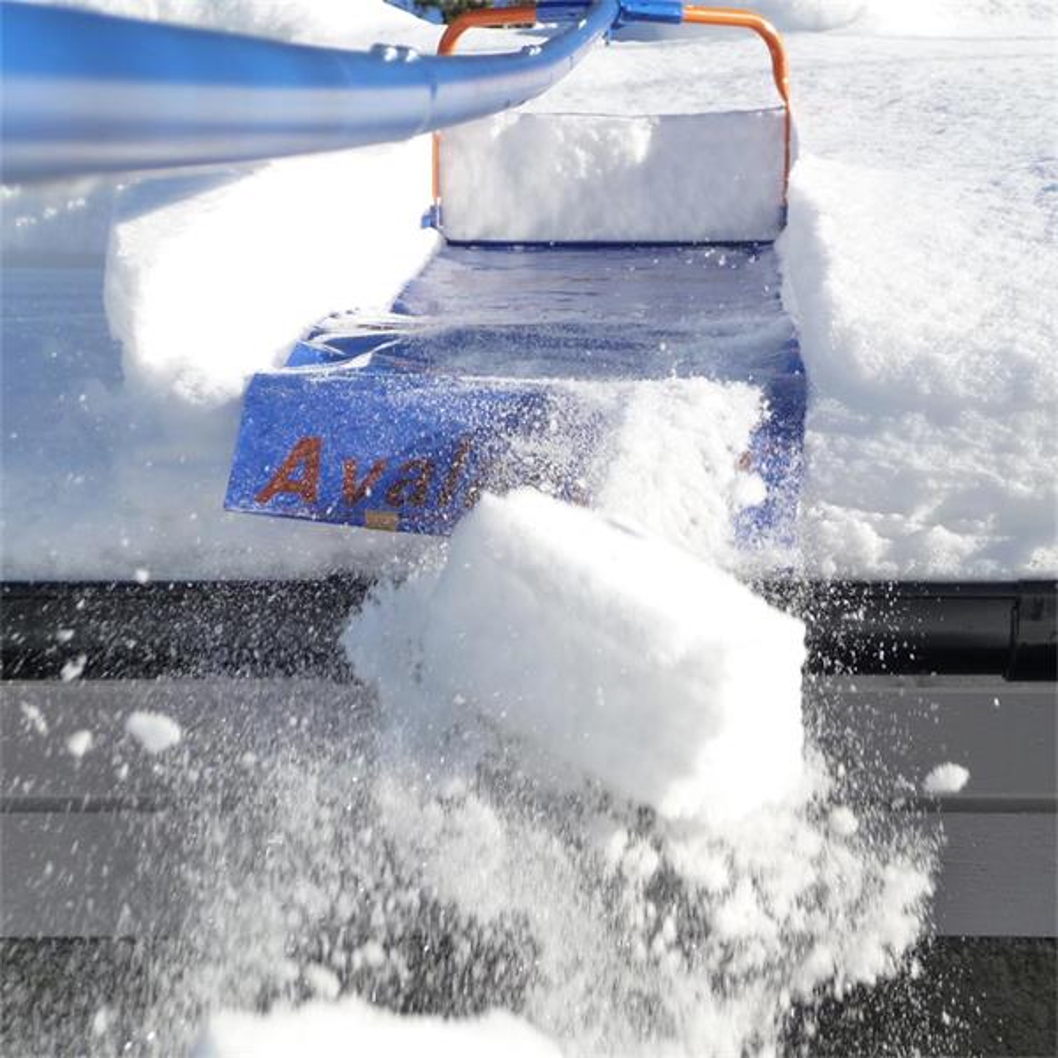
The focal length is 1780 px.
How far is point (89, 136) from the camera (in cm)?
105.1
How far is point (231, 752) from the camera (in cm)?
156.7
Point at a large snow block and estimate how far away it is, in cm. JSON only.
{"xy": [607, 656], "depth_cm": 140.5}
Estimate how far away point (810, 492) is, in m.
1.677
